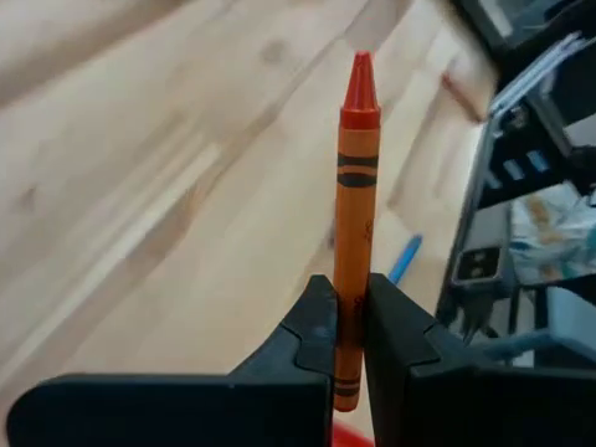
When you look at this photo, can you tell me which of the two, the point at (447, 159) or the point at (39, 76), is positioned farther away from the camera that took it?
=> point at (447, 159)
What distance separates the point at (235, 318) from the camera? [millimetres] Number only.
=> 238
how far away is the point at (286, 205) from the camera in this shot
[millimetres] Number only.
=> 287
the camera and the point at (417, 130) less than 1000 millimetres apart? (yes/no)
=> Yes.
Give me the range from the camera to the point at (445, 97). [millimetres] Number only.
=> 498
